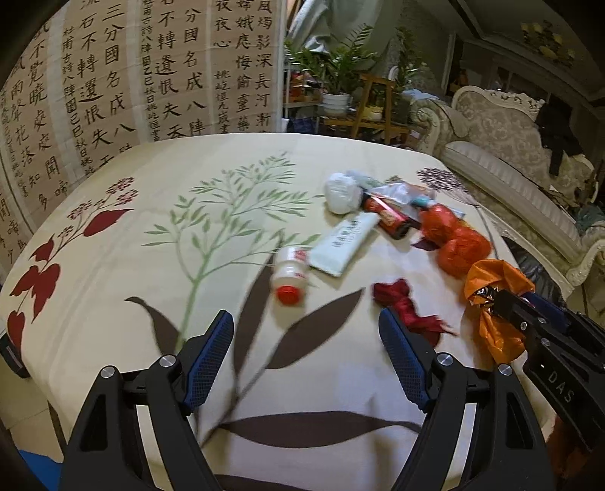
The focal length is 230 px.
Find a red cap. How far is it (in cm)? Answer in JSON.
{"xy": [288, 295], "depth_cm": 15.6}
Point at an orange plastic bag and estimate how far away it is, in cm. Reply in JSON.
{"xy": [465, 247], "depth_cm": 16.9}
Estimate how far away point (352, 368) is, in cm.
13.4
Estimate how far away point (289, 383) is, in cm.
12.6
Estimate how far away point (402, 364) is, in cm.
8.1
